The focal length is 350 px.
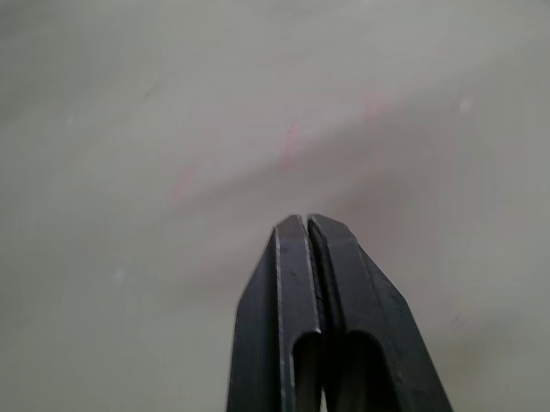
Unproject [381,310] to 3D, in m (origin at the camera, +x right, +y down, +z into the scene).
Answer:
(0.019, 0.019, 0.064)

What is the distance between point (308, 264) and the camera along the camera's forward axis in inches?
2.77

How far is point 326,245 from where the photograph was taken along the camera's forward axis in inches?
2.96

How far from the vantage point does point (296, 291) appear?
2.56 inches

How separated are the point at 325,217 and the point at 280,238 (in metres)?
0.02

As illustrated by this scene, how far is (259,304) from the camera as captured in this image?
0.07 meters

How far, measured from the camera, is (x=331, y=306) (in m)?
0.06

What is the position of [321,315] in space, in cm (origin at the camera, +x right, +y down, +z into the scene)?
(0.8, 2.0, 6.4)

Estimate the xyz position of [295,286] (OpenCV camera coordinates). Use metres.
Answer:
(0.004, 0.015, 0.066)

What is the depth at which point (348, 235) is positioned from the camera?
0.08m

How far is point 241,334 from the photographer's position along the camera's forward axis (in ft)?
0.20

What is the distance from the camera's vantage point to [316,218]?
8.9cm

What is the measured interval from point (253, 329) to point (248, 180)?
11.2 centimetres

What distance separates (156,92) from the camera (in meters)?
0.20
